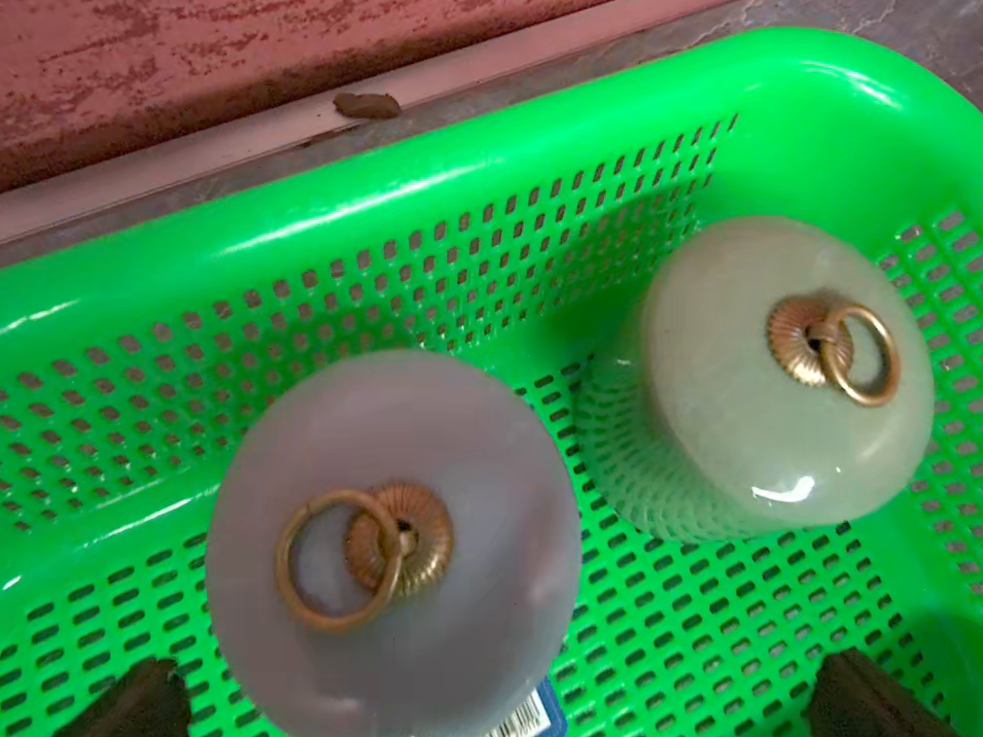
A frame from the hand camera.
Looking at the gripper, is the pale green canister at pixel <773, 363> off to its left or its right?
Right.
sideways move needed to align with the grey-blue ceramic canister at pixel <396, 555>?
20 millimetres left.
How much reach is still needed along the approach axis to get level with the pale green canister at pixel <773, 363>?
76 millimetres.
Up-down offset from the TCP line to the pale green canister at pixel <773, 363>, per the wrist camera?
6 millimetres up.
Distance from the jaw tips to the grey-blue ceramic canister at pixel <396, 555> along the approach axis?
33 millimetres.
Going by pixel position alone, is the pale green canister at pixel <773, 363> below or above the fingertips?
Above.
